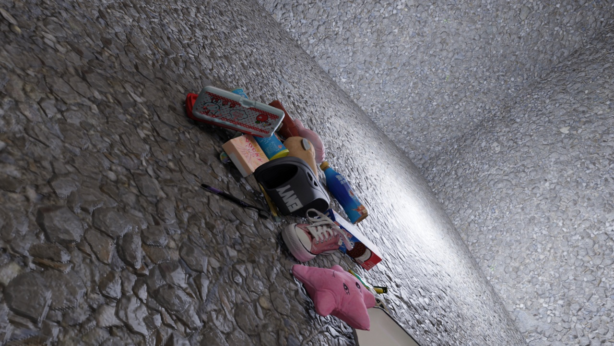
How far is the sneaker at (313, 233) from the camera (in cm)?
98.2
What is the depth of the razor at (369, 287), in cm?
109.7
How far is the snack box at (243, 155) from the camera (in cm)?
99.5
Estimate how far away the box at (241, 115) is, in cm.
98.9
